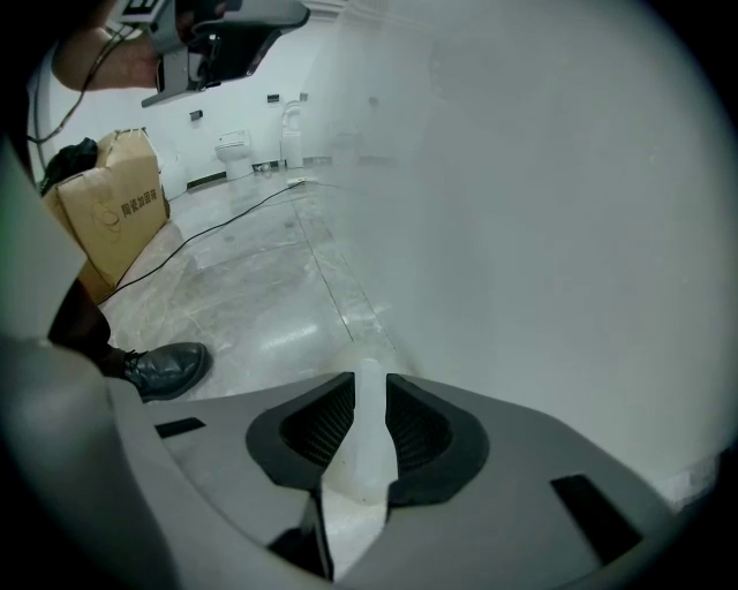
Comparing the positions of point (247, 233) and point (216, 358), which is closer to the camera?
point (216, 358)

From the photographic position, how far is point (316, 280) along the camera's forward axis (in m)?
0.404

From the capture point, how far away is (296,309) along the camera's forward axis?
1.114ft

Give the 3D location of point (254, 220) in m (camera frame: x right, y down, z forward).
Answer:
(-0.495, -0.291, 0.620)

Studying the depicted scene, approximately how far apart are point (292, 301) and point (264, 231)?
380 mm

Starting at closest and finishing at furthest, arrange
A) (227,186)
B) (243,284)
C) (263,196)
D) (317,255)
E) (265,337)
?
(265,337) → (243,284) → (317,255) → (263,196) → (227,186)

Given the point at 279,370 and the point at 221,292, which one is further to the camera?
the point at 221,292

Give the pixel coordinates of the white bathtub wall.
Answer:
[555, 229]

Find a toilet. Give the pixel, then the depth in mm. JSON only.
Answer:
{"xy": [234, 151], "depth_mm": 1518}

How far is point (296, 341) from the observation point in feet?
0.959

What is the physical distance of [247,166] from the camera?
1.812 metres

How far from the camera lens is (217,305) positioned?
0.314 metres

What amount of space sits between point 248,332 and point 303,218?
0.510 meters

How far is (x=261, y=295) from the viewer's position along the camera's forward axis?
351 mm

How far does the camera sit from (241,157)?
5.397ft

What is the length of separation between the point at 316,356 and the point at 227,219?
806 mm

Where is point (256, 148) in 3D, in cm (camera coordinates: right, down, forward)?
(-172.6, -211.6, 187.7)

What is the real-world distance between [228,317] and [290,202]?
0.696m

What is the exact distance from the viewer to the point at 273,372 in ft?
0.809
